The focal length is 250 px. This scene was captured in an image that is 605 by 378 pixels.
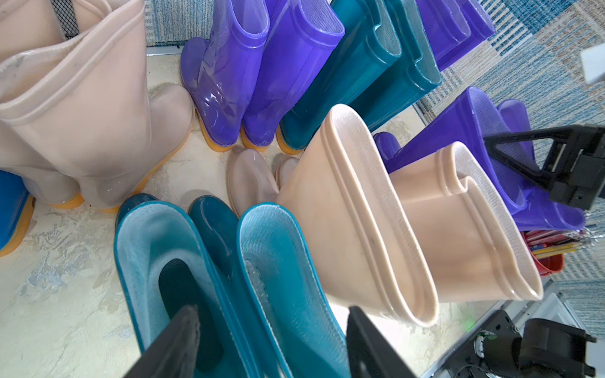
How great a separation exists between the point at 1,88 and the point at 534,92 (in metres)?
0.868

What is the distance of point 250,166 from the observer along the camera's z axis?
42.3cm

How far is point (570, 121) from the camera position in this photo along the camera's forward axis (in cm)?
59.3

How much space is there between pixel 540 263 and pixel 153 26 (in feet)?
2.836

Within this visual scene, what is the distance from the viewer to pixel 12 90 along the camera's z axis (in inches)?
5.25

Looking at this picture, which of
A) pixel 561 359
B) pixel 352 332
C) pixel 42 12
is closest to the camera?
pixel 352 332

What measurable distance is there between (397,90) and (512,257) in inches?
7.99

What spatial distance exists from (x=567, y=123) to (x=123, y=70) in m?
0.813

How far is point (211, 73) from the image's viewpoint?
0.332 m

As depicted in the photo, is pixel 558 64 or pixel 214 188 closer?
pixel 214 188

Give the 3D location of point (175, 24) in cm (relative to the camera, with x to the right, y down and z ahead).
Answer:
(-26.6, -32.2, 48.3)

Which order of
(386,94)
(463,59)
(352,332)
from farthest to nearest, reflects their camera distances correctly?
(463,59), (386,94), (352,332)

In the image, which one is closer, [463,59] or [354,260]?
[354,260]

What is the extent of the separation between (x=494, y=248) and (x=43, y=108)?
0.382 m

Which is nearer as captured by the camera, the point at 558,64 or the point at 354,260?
the point at 354,260

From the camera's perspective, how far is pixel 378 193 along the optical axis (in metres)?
0.218

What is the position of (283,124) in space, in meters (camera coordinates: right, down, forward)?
(-0.041, -0.121, 0.493)

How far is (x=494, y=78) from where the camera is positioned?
2.204 ft

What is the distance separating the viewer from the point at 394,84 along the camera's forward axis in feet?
1.089

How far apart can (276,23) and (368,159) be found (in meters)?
0.209

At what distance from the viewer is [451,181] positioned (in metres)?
0.261

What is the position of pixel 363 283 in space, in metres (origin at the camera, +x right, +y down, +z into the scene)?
(0.047, 0.069, 0.210)

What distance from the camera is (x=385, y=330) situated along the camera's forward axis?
18.50 inches
